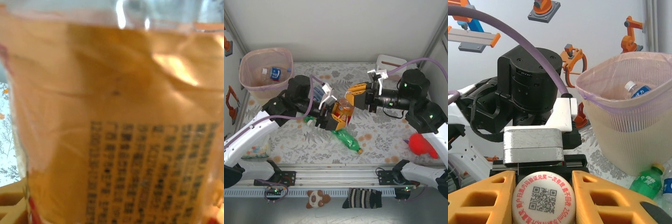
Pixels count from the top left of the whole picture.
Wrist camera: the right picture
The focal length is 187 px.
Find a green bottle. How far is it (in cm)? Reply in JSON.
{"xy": [646, 182], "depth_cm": 48.9}
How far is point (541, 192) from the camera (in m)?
0.071
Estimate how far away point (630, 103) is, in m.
0.405
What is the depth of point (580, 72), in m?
0.795
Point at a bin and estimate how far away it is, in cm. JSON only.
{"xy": [637, 123], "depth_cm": 44.3}
